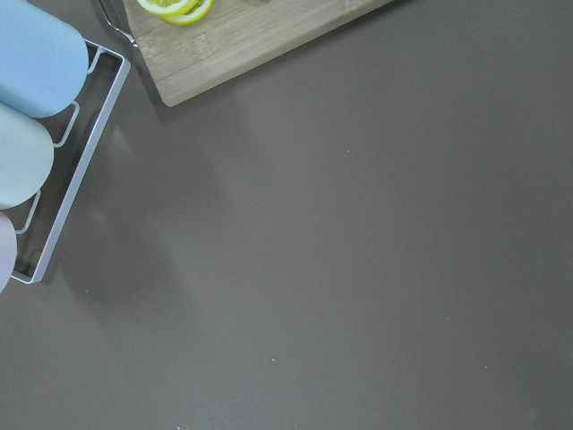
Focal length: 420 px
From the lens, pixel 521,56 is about 36.7 cm away.
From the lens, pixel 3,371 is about 39.6 cm away.
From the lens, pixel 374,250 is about 37.5 cm away.
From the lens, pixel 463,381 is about 37.0 cm away.
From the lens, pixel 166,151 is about 38.7 cm away.
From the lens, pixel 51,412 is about 39.3 cm away.
